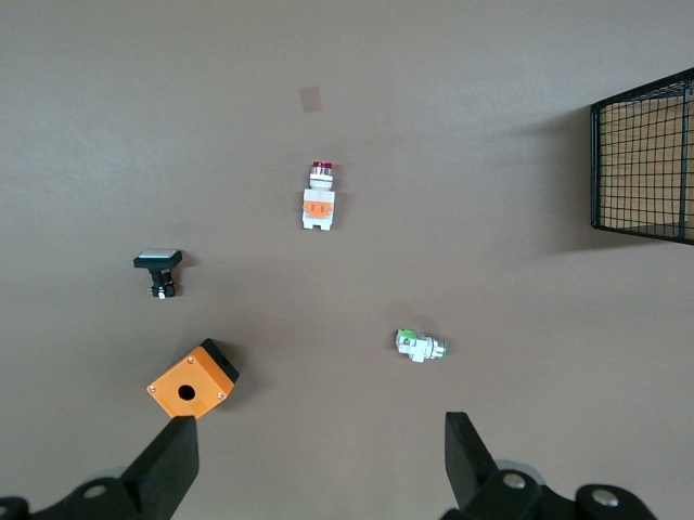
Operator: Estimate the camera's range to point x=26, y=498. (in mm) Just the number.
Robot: 626
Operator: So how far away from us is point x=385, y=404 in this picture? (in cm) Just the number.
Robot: 59.6
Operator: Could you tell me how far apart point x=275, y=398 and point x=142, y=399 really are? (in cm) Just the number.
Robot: 19.1
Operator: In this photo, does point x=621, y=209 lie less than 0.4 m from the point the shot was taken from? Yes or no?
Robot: no
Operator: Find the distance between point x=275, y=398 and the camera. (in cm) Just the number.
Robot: 59.5
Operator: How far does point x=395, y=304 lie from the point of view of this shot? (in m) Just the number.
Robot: 0.569
